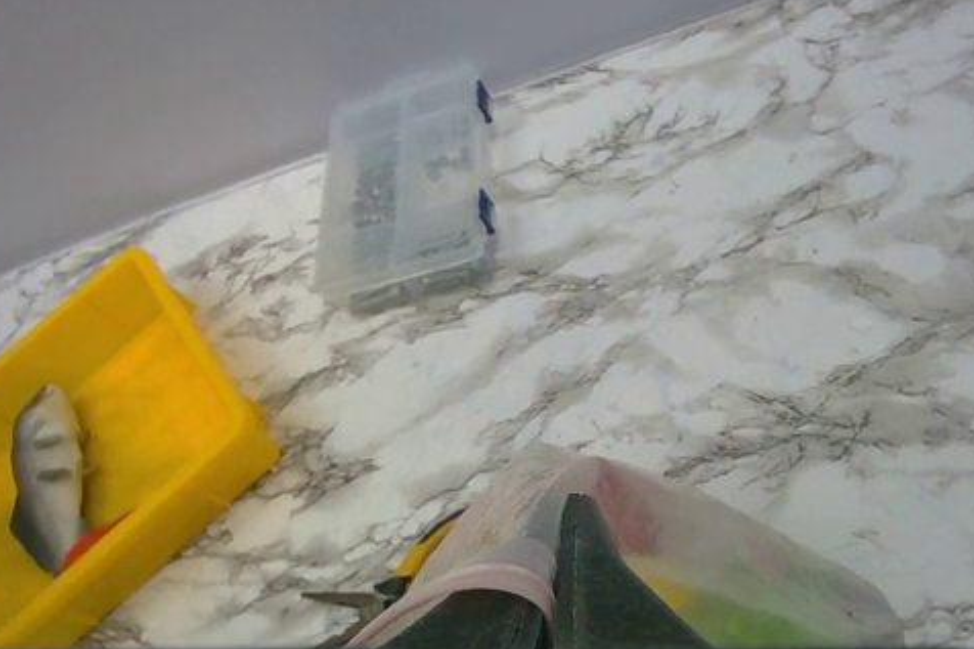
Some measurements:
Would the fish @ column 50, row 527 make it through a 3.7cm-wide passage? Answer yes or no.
No
